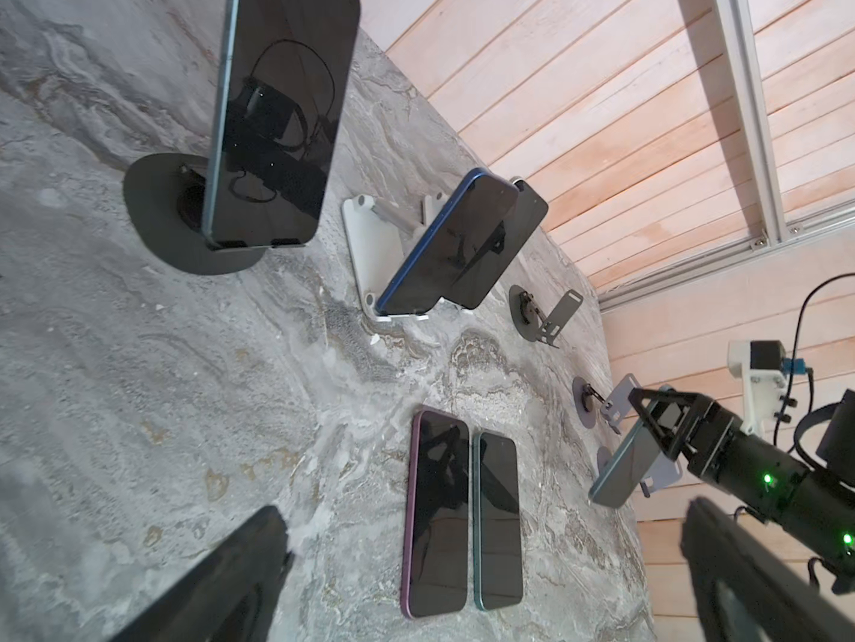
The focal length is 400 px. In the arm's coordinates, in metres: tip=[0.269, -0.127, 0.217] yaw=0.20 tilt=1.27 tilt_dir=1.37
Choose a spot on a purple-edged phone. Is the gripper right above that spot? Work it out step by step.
Purple-edged phone: at (433, 593)
Spot straight below the gripper: (144, 568)
Offset right in the image: about 0.201 m
Offset up in the image: about -0.009 m
Image right, in the arm's axes = (cos(yaw), sin(yaw)) = (cos(0.20), sin(0.20)) = (0.980, 0.199)
Image up, in the arm's axes = (-sin(yaw), cos(yaw)) = (-0.199, 0.980)
Move = offset right * image right + offset up * image up = 0.201 * (0.980, 0.199) + (-0.009) * (-0.199, 0.980) = (0.199, 0.031) m
Goal = tip + move = (0.269, -0.127) + (0.199, 0.031) = (0.468, -0.096) m
Distance to move = sqrt(0.199^2 + 0.031^2) = 0.201 m
Lined up (within 0.02 m)? 0.201 >= 0.02, so no
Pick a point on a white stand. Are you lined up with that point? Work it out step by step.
White stand: at (377, 225)
Spot straight below the gripper: (144, 568)
Offset right in the image: about 0.084 m
Offset up in the image: about 0.271 m
Image right, in the arm's axes = (cos(yaw), sin(yaw)) = (cos(0.20), sin(0.20)) = (0.980, 0.199)
Image up, in the arm's axes = (-sin(yaw), cos(yaw)) = (-0.199, 0.980)
Move = offset right * image right + offset up * image up = 0.084 * (0.980, 0.199) + 0.271 * (-0.199, 0.980) = (0.028, 0.282) m
Goal = tip + move = (0.269, -0.127) + (0.028, 0.282) = (0.297, 0.155) m
Distance to move = sqrt(0.028^2 + 0.282^2) = 0.283 m
Lined up (within 0.02 m)? 0.283 >= 0.02, so no
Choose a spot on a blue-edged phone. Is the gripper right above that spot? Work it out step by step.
Blue-edged phone: at (481, 202)
Spot straight below the gripper: (144, 568)
Offset right in the image: about 0.094 m
Offset up in the image: about 0.228 m
Image right, in the arm's axes = (cos(yaw), sin(yaw)) = (cos(0.20), sin(0.20)) = (0.980, 0.199)
Image up, in the arm's axes = (-sin(yaw), cos(yaw)) = (-0.199, 0.980)
Move = offset right * image right + offset up * image up = 0.094 * (0.980, 0.199) + 0.228 * (-0.199, 0.980) = (0.047, 0.242) m
Goal = tip + move = (0.269, -0.127) + (0.047, 0.242) = (0.316, 0.115) m
Distance to move = sqrt(0.047^2 + 0.242^2) = 0.247 m
Lined up (within 0.02 m)? 0.247 >= 0.02, so no
